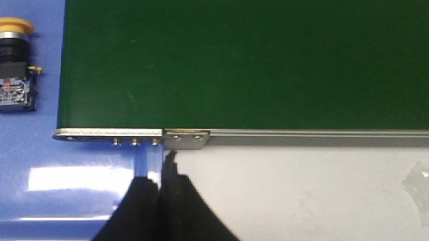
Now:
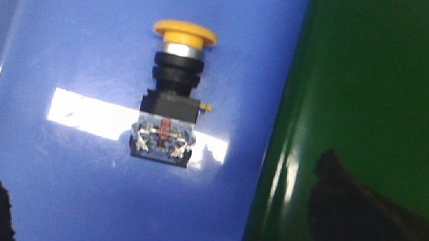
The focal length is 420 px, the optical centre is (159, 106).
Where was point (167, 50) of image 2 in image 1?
out of view
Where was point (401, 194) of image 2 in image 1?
[140, 70]
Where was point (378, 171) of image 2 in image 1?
[124, 62]
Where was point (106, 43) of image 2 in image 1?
out of view
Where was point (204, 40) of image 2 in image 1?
[22, 26]
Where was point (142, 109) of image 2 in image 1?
out of view
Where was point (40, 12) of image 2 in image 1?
out of view
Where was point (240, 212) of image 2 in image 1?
hidden
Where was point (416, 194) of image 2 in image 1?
[149, 68]
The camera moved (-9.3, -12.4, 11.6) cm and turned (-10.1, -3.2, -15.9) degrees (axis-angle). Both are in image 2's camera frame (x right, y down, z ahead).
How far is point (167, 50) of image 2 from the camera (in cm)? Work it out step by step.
Match in image 1: out of view, so can't triangulate
Estimated depth ~ 23.7 cm
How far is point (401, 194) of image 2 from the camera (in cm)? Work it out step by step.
Match in image 1: (140, 70)
Lens distortion: small
Without the rotation = (140, 70) rotated by (10.1, 3.2, 15.9) degrees = (184, -6)
Disparity in x = 184 - 401 = -217 px
Pixels from centre = 184 - 159 = 25 px
Depth = (focal length * move right - pixels from centre * move ahead) / disparity = (420 * (-9.3) - 25 * 11.6) / (-217) = (-3906 - 290) / (-217) = -4196 / (-217) = 19.3 cm
